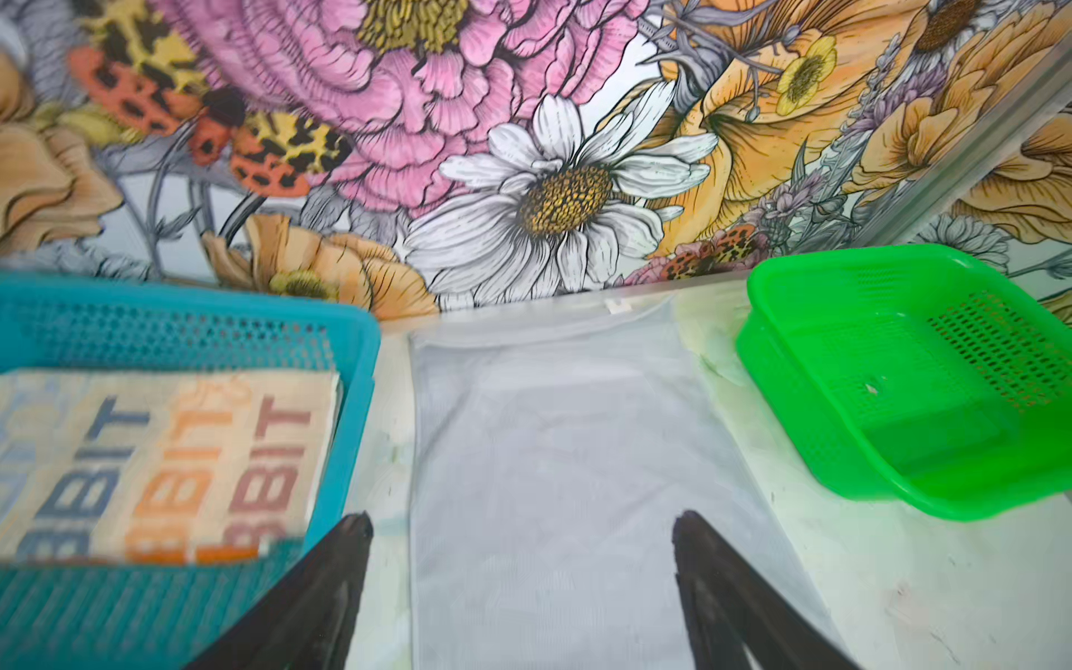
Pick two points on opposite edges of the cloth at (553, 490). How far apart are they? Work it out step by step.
Actual size ≈ 33.7 cm
Edges: (412, 495), (754, 484)
Apparent size = √((754 - 412)² + (495 - 484)²) = 342 px
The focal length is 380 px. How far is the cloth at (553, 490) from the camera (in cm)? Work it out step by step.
Depth = focal length · actual size / apparent size = 380 · 33.7 / 342 = 37.4 cm
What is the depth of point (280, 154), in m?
0.294
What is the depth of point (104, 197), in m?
0.283
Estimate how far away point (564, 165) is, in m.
0.369
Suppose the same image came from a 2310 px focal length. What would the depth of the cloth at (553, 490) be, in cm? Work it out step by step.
Depth = focal length · actual size / apparent size = 2310 · 33.7 / 342 = 227.6 cm
